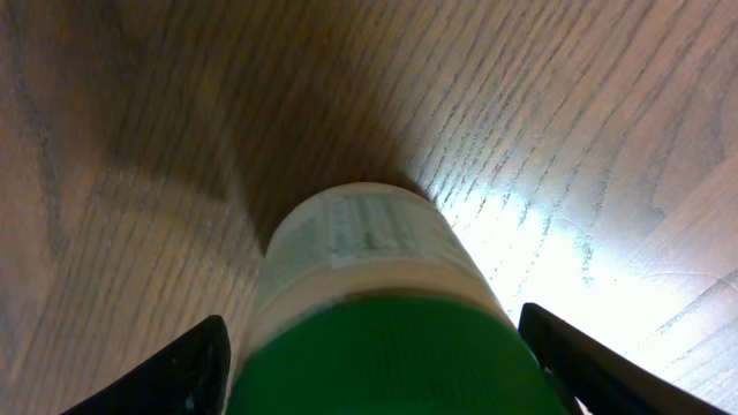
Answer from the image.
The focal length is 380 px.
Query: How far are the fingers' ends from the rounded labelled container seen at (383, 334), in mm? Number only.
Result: 38
